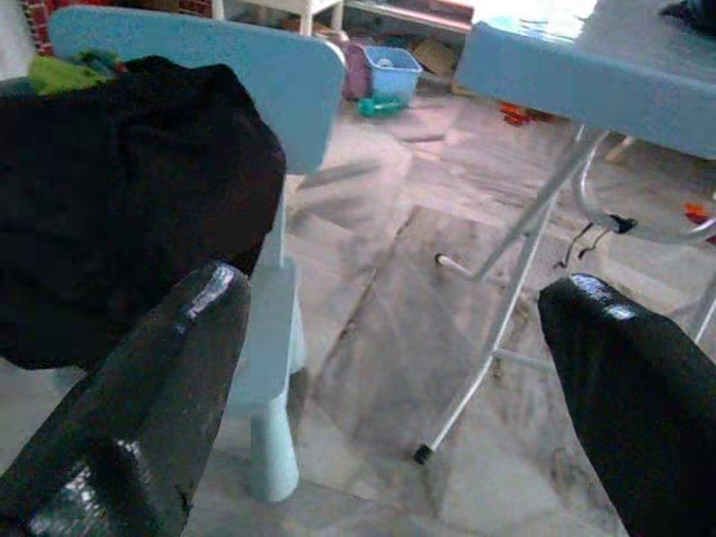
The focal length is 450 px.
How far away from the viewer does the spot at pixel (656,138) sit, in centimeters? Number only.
29.9

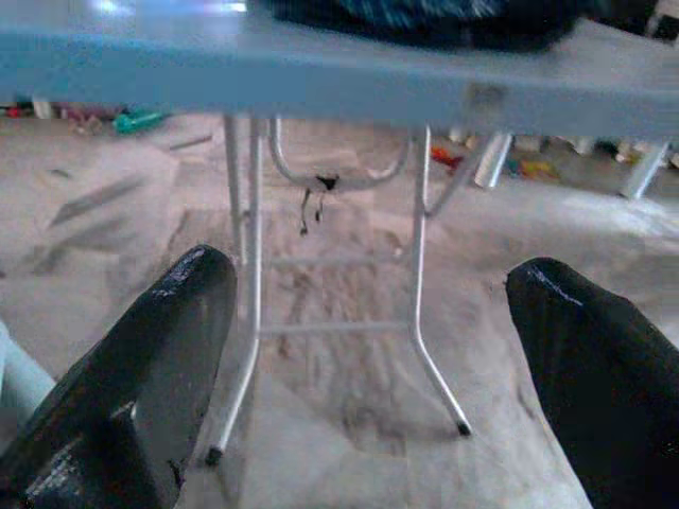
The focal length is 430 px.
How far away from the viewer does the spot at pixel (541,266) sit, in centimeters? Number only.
9.2

